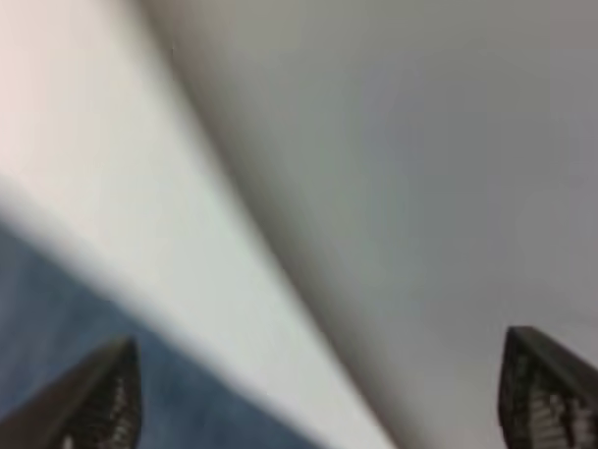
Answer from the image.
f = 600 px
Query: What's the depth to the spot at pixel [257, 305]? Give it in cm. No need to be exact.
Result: Approximately 35 centimetres.
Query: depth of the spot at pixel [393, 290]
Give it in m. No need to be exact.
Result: Approximately 0.36 metres.
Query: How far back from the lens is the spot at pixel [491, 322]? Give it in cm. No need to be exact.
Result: Approximately 32 centimetres.
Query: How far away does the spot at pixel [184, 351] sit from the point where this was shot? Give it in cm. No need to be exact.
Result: Approximately 31 centimetres.
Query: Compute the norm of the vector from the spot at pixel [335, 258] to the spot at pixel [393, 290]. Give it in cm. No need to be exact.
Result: Approximately 4 centimetres.
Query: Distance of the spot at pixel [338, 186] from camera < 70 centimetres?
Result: Yes.
